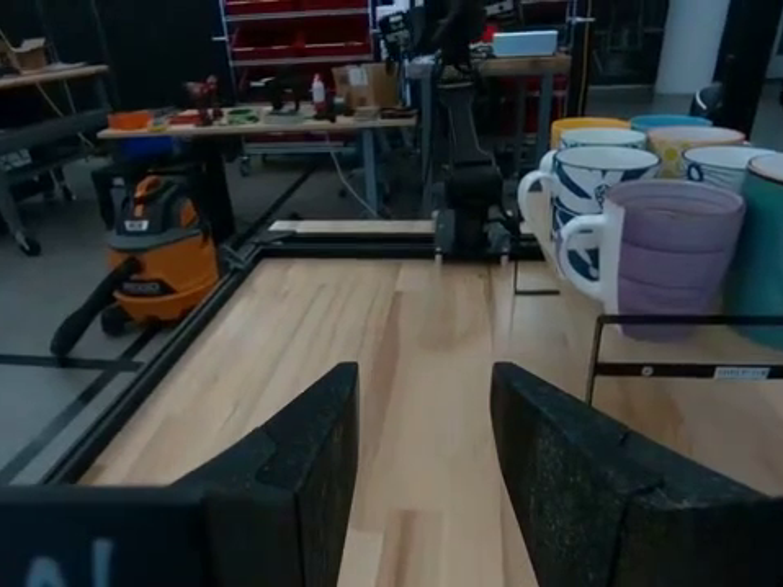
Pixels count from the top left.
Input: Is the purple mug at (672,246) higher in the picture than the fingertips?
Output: yes
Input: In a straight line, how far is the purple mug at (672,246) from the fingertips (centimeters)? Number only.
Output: 29.0
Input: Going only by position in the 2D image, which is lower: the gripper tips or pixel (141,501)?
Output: pixel (141,501)
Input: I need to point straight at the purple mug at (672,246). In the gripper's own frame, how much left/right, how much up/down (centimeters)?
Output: right: 17.2 / down: 2.7
